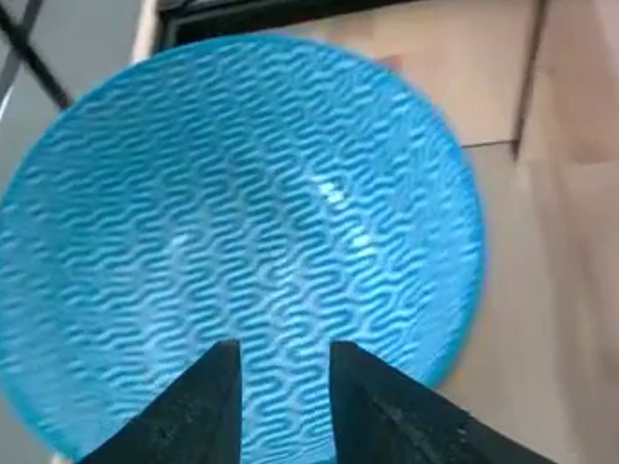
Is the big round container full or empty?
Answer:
Empty.
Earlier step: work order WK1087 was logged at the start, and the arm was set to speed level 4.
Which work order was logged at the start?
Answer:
The work order logged at the start was WK1087.
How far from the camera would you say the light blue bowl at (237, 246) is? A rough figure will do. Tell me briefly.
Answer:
17 cm.
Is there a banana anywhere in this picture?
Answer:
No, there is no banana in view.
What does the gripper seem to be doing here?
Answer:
It seems to be hovering with its jaws open over a blue textured bowl, perhaps to pick it up or put something in it.
